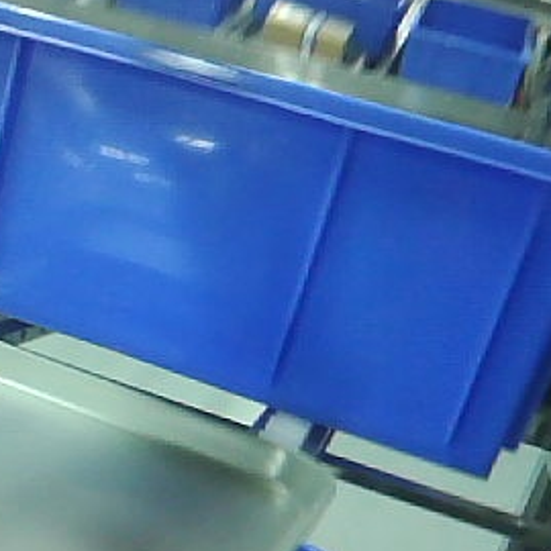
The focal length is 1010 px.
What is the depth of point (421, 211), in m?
0.521
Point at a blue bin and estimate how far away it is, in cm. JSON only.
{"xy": [366, 268], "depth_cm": 53.7}
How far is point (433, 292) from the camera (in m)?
0.529
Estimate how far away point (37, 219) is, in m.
0.589
